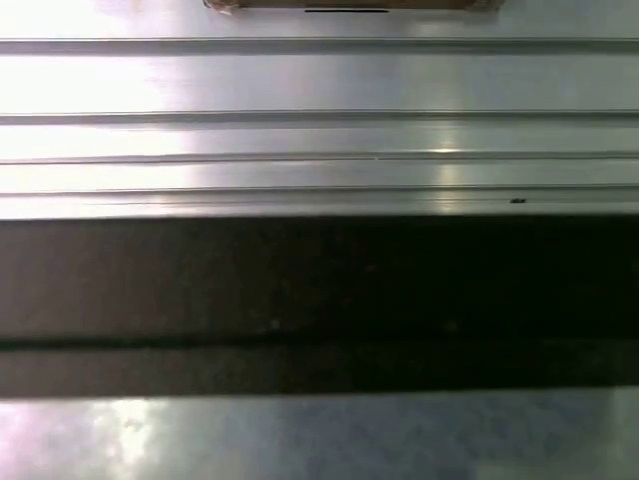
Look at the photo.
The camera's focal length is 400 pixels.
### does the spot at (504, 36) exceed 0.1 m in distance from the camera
Yes

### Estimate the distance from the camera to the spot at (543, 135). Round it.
Looks like 0.21 m.

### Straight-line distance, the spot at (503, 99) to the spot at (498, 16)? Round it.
My estimate is 0.05 m.

